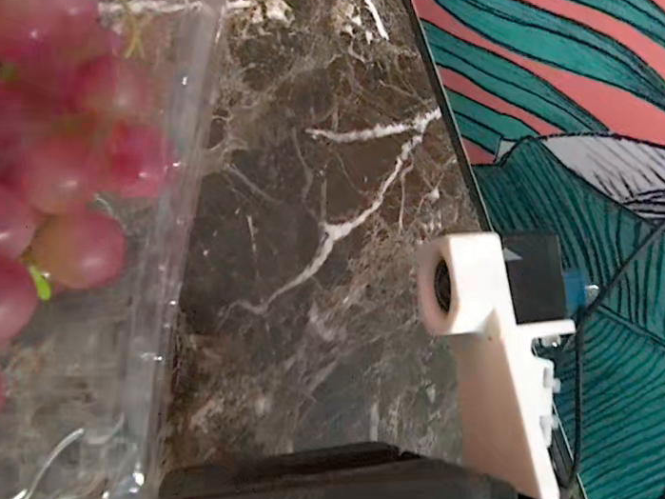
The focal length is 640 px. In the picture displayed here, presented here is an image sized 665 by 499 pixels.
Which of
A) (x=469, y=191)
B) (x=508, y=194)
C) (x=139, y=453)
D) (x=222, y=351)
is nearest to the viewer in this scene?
(x=139, y=453)

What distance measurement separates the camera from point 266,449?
0.28 m

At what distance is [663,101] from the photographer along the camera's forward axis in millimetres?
379

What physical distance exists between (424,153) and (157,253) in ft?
0.59

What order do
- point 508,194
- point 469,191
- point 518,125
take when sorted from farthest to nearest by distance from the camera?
point 508,194, point 518,125, point 469,191

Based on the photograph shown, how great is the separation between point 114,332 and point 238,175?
0.08 m

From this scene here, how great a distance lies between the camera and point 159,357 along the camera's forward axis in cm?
25.3

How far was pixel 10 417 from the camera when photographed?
0.22 meters

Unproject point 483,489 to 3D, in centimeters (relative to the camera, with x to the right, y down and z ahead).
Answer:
(3.8, 5.4, 15.9)

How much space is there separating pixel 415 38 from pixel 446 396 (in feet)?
0.66

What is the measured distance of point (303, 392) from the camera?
0.30m

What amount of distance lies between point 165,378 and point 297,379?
0.200 feet

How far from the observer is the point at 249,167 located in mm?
290

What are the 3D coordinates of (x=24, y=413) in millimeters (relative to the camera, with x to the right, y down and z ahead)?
(-89, 44, 221)

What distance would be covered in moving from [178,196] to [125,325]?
0.05m

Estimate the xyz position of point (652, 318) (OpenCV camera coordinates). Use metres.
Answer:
(0.237, 0.049, 0.447)

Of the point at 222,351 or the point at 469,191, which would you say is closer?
the point at 222,351

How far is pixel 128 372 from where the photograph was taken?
244mm

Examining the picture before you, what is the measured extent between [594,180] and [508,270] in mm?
270

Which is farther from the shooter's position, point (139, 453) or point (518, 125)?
point (518, 125)

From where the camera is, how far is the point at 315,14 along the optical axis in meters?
0.33

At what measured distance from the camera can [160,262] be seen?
25.6 cm

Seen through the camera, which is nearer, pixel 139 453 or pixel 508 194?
pixel 139 453
